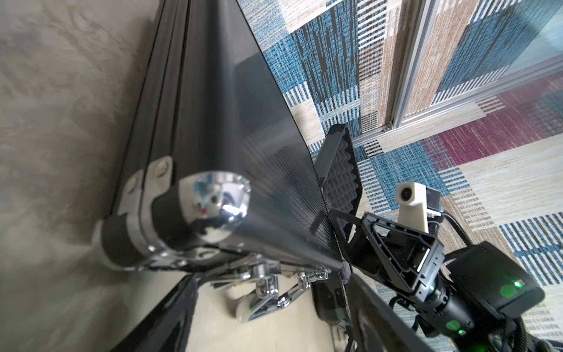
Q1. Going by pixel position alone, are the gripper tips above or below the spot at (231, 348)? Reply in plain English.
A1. In the photo, the gripper tips are above the spot at (231, 348).

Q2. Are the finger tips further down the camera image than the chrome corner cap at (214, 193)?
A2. Yes.

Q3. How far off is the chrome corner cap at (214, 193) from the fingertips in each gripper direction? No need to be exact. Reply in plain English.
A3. The fingertips need to go 0.02 metres to the left, 0.06 metres up and 0.02 metres back.

